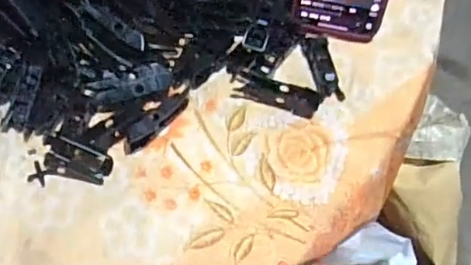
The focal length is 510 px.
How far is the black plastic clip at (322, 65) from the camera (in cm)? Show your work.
Edge pixels: (310, 36), (329, 97)
True span: about 5.3 cm
Span in the image = sqrt((329 - 310)^2 + (97 - 36)^2) = 64 px
Distance = focal length * true span / span in the image = 510 * 5.3 / 64 = 42.2 cm
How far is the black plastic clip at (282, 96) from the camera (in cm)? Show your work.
Edge pixels: (237, 81), (319, 106)
True span: about 7.0 cm
Span in the image = sqrt((319 - 237)^2 + (106 - 81)^2) = 86 px
Distance = focal length * true span / span in the image = 510 * 7.0 / 86 = 41.5 cm
